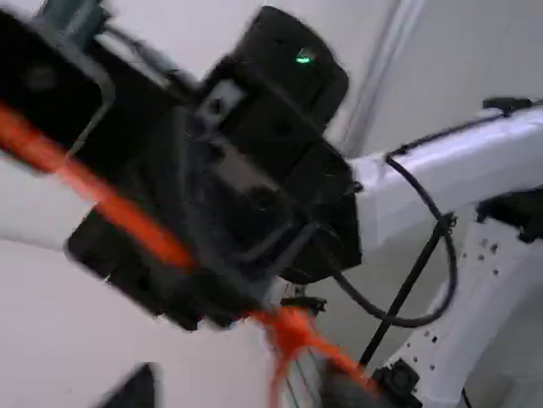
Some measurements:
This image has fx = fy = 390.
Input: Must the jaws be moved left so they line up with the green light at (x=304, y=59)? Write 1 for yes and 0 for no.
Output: 0
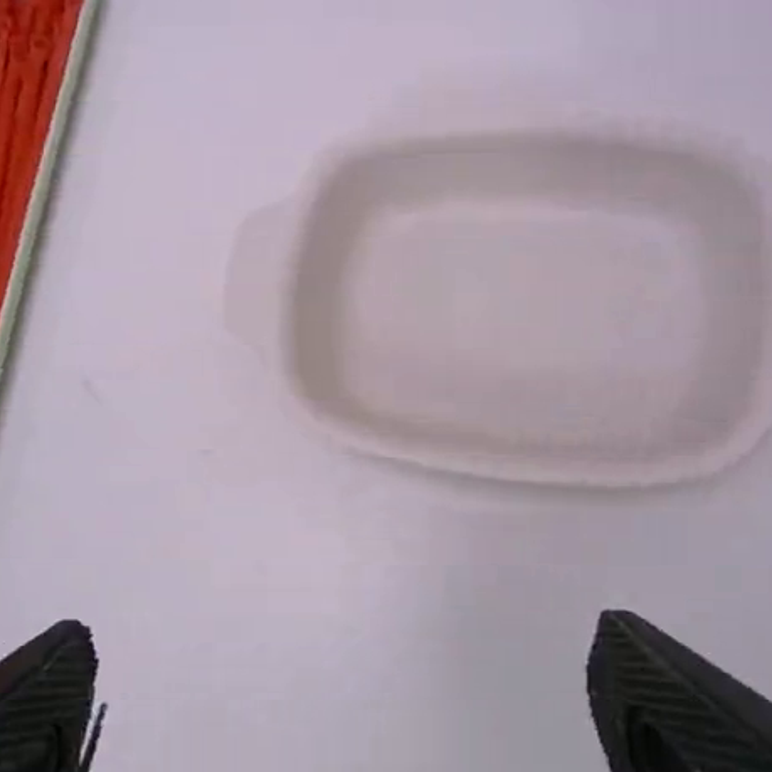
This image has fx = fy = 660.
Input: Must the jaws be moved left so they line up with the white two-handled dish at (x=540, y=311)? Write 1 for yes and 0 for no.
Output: 0
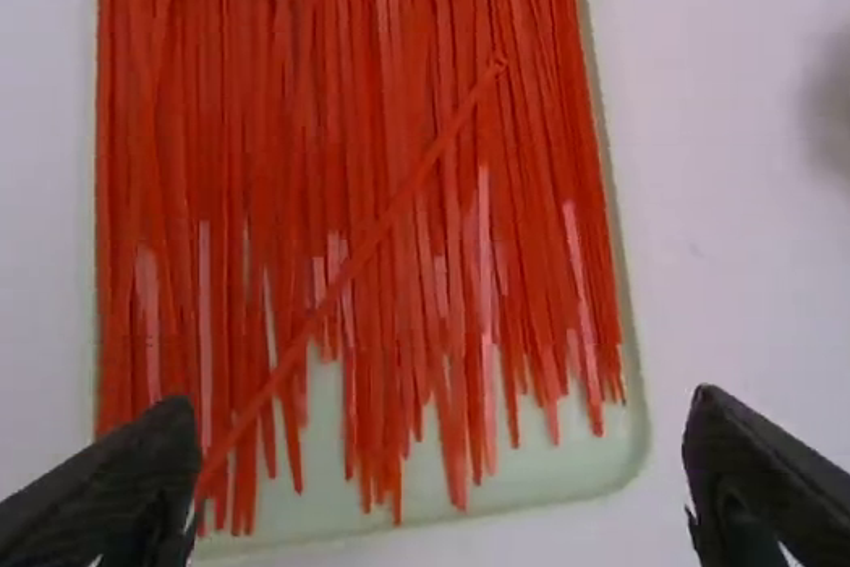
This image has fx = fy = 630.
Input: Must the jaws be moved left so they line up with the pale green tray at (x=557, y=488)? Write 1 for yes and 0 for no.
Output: 0
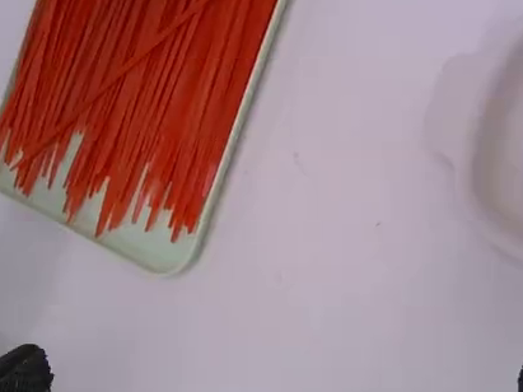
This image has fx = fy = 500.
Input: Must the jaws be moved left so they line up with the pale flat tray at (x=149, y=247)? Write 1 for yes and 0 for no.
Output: 1
